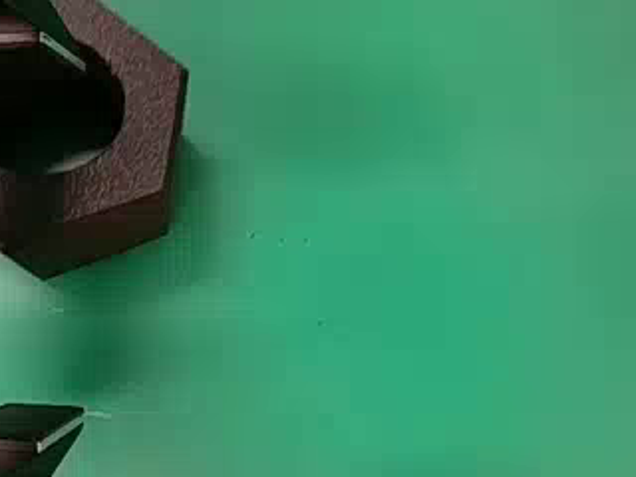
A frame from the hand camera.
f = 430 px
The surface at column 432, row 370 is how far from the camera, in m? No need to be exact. 0.21 m
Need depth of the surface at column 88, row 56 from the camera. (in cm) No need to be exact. 14 cm
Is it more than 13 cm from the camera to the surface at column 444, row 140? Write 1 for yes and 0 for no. 1
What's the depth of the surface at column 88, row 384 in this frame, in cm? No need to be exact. 16 cm
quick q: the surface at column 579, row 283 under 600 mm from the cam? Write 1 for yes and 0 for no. 1
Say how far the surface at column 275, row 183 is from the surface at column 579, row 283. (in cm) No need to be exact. 19 cm
